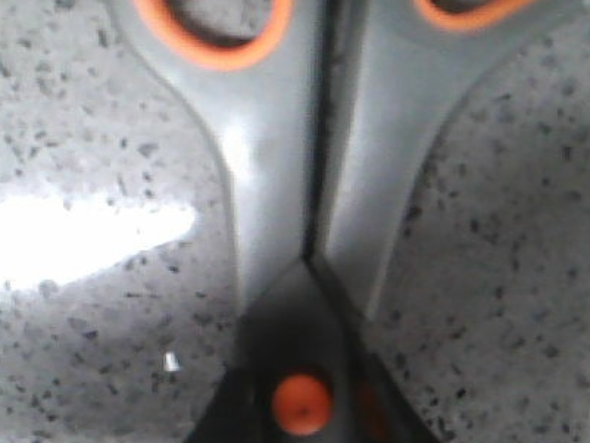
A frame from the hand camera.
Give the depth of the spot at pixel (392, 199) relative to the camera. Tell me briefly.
Close to 108 mm.

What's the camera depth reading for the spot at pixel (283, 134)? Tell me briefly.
Depth: 103 mm.

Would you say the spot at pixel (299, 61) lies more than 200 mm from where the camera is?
No.

